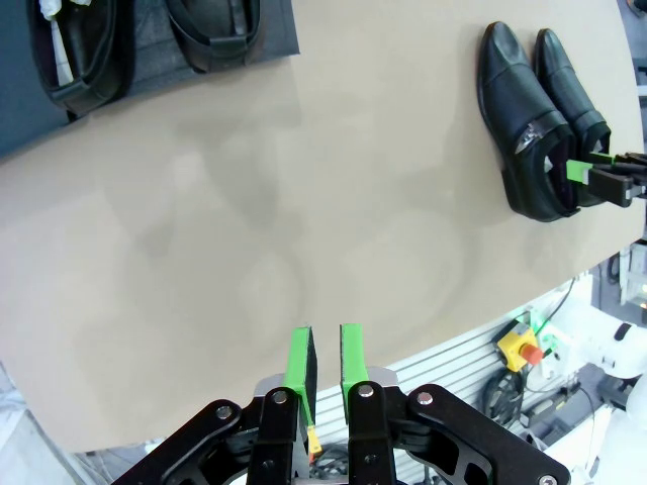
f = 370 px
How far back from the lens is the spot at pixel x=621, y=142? 21.0in
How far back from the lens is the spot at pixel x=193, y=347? 15.8in
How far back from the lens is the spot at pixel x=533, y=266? 20.5in
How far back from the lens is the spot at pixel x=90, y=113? 12.2in
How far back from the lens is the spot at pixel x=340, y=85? 14.9in
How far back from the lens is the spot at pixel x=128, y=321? 14.7in
